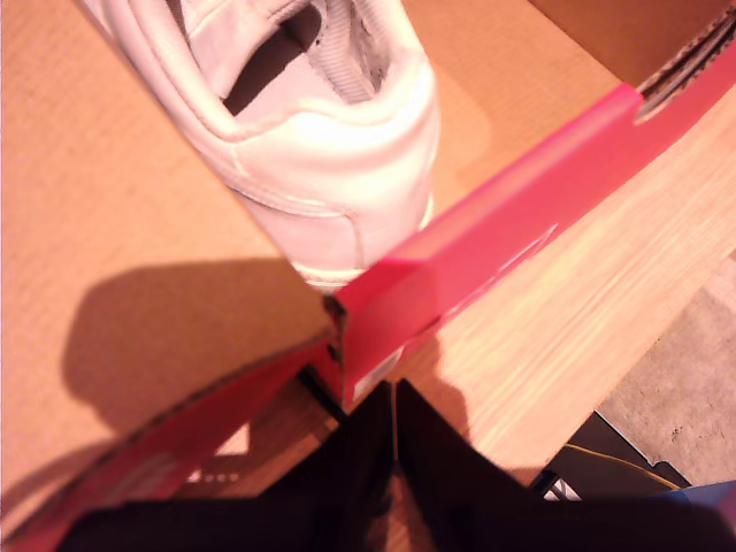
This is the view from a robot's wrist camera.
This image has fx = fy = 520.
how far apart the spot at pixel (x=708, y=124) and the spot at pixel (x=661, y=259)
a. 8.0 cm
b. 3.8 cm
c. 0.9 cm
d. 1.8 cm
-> a. 8.0 cm
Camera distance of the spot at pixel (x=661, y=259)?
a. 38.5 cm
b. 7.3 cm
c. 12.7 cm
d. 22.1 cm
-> d. 22.1 cm
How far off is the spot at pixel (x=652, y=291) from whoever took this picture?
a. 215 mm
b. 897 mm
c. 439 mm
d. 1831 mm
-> a. 215 mm
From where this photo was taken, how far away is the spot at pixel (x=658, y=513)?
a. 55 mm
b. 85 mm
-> a. 55 mm
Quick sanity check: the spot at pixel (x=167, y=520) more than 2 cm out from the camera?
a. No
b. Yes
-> b. Yes
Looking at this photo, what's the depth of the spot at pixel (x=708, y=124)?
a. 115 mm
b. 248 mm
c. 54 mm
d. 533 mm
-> b. 248 mm
